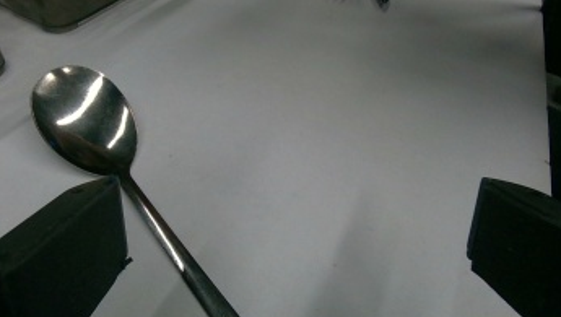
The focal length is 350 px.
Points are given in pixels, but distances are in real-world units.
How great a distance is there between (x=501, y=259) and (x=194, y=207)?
0.10 metres

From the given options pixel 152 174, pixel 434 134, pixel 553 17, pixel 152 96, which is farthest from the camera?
pixel 553 17

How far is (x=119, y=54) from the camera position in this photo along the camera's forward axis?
0.19 m

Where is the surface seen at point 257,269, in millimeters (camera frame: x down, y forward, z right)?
(40, 128, -8)

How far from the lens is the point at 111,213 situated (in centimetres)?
7.9

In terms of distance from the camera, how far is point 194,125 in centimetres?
16.5

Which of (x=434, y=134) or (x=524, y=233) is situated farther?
(x=434, y=134)

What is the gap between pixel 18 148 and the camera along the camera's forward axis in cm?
14.0

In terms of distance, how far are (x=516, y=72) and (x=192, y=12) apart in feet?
0.73

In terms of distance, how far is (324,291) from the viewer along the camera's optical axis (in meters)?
0.13

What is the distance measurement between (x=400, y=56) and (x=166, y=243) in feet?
0.62

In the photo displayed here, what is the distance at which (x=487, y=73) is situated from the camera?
0.796 ft

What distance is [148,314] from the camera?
0.365 ft

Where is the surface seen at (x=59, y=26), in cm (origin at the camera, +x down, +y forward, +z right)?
(-7.1, 18.5, -11.9)

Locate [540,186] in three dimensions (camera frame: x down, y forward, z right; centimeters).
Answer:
(1.4, 18.4, 13.2)

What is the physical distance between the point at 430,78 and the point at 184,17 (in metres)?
0.16

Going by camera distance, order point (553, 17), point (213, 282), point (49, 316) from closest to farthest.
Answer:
point (49, 316) < point (213, 282) < point (553, 17)

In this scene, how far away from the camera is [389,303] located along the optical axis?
0.426 feet

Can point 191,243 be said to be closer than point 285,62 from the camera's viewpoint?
Yes

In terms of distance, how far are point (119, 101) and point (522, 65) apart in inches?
10.53

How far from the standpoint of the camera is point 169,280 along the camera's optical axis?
119mm

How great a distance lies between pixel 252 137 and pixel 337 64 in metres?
0.08

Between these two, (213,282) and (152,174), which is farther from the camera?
(152,174)
